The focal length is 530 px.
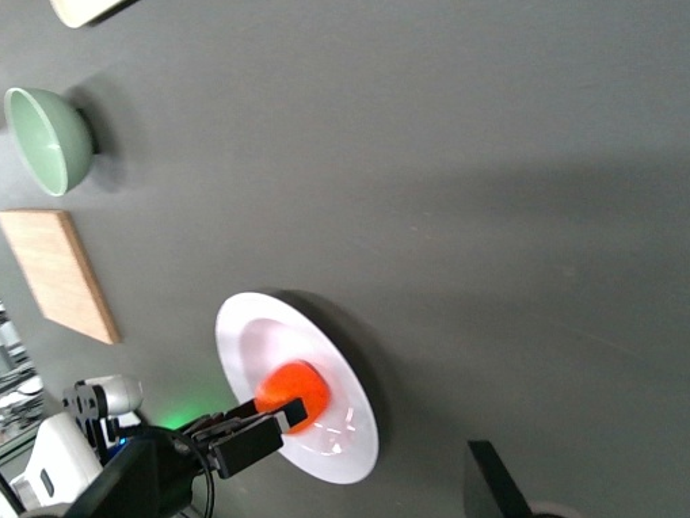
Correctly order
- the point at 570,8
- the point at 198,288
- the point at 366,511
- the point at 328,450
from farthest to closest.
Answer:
1. the point at 198,288
2. the point at 366,511
3. the point at 328,450
4. the point at 570,8

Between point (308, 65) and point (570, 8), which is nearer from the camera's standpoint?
point (570, 8)

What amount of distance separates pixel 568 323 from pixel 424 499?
26.1 cm

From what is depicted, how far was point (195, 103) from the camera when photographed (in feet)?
1.586

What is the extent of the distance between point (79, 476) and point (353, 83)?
14.96 inches

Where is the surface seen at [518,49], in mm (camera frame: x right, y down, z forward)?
(92, -112, 283)

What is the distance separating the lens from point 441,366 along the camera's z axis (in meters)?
0.412

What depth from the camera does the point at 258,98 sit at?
1.399 ft

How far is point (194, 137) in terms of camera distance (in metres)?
0.505

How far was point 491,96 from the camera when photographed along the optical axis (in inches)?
11.91

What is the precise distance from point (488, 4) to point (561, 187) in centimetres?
10.7

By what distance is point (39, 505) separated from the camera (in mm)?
463

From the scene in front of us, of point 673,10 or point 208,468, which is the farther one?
point 208,468

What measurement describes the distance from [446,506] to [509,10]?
0.409m

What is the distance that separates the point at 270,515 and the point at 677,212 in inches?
27.30

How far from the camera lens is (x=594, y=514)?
0.369 meters

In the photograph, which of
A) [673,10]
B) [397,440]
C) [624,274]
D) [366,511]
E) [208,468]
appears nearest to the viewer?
[673,10]

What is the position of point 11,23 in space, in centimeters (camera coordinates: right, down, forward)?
(-42.7, -30.1, 66.4)

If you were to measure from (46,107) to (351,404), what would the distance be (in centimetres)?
47.5

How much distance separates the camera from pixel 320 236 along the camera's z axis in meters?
0.443

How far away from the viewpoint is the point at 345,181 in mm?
401

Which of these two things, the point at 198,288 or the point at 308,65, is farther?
the point at 198,288

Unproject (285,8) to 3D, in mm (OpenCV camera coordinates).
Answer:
(-42, -177, 374)
